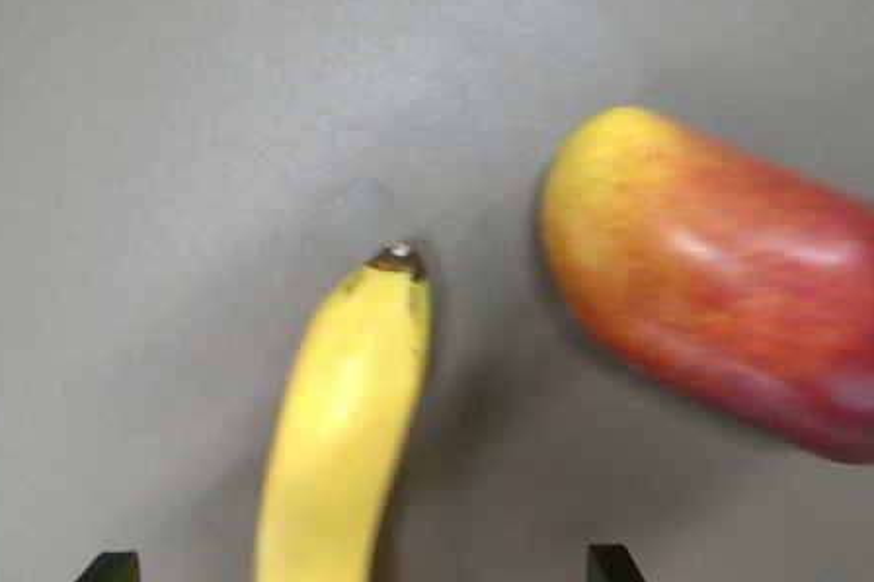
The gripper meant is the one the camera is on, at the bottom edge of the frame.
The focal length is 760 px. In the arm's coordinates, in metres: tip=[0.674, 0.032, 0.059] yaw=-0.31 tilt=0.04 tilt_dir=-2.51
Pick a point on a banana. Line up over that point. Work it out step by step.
Banana: pixel (344, 475)
Spot straight below the gripper: (380, 497)
Gap right in the image ≈ -0.008 m
Gap up in the image ≈ 0.007 m
Image right, in the arm's axes = (cos(yaw), sin(yaw)) = (cos(-0.31), sin(-0.31)) = (0.952, -0.305)
Image up, in the arm's axes = (-sin(yaw), cos(yaw)) = (0.305, 0.952)
Move = gap right · image right + gap up · image up = -0.008 · (0.952, -0.305) + 0.007 · (0.305, 0.952) = (-0.005, 0.009) m
Target = tip + move = (0.674, 0.032) + (-0.005, 0.009) = (0.669, 0.041) m
Distance to move = √((-0.005)² + 0.009²) = 0.010 m
Already lined up (within 0.02 m)? 0.010 < 0.02, so yes
